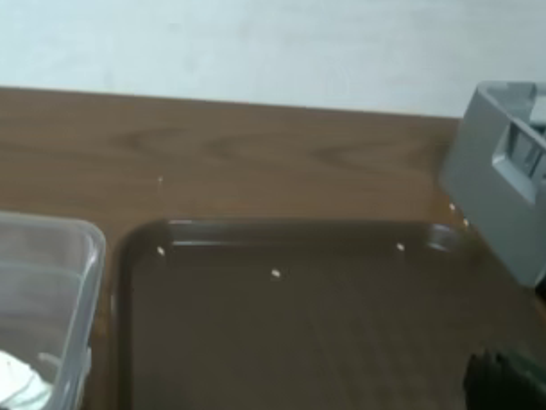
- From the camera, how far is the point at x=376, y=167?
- 59.2 cm.
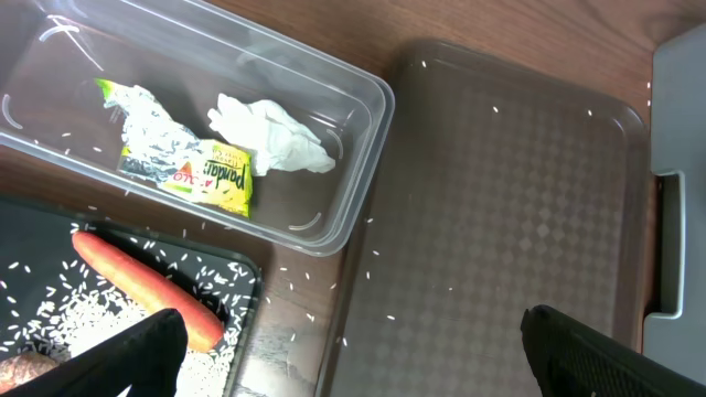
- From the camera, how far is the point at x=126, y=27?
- 30.9 cm.
